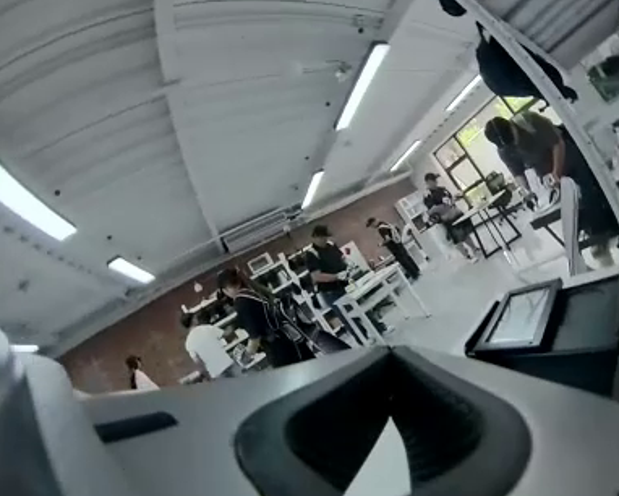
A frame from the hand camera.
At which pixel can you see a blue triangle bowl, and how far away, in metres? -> Not visible
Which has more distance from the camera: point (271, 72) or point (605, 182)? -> point (271, 72)
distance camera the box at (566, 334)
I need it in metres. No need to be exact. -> 0.2
